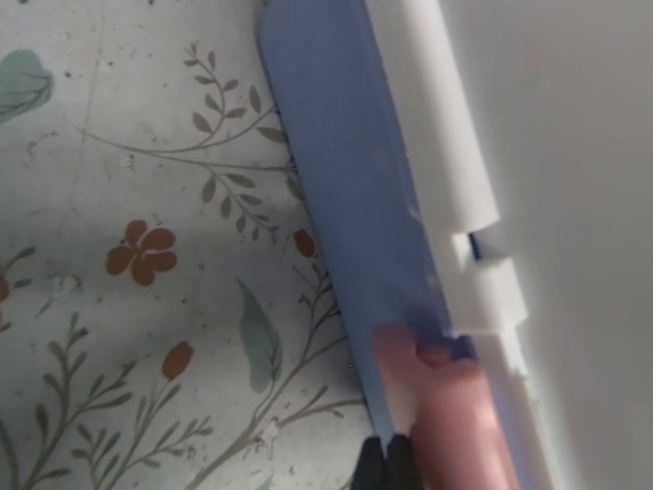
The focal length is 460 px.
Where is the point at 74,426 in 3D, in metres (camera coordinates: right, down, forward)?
(-0.060, 0.041, 0.127)

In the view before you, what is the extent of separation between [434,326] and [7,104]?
11.7 cm

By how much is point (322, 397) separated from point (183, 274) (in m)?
0.058

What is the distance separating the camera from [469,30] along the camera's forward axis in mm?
76

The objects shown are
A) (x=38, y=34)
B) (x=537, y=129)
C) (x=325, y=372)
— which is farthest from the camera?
(x=325, y=372)

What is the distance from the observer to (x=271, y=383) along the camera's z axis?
0.150 m

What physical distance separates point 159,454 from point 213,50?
0.360 ft

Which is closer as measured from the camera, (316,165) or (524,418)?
(524,418)

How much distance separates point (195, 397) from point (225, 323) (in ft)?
0.066

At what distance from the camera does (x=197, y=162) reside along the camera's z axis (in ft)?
0.473

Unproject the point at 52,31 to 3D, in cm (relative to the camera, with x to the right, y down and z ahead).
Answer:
(-7.1, -5.3, 12.9)

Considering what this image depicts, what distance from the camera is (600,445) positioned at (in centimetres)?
8.1

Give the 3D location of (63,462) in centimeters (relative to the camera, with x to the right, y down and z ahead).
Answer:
(-6.2, 4.8, 12.6)

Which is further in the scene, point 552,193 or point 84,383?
point 84,383

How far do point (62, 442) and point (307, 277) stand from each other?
2.90 inches

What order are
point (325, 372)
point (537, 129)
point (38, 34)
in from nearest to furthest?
point (537, 129), point (38, 34), point (325, 372)

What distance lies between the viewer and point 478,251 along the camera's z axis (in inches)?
3.48

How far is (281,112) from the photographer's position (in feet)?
0.498

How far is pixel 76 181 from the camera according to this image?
13.0 centimetres

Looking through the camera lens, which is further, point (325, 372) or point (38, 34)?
point (325, 372)

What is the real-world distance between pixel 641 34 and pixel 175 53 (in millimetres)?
126

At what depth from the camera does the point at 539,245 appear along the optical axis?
0.256 ft

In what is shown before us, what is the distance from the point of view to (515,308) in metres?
0.085
